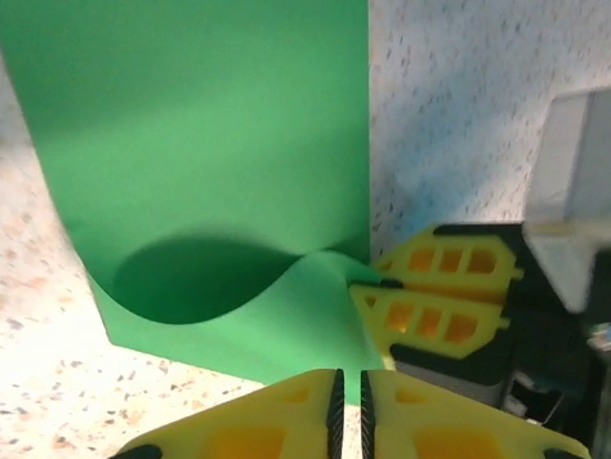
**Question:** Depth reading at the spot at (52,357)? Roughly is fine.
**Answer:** 14 cm

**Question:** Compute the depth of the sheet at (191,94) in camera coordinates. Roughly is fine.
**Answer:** 14 cm

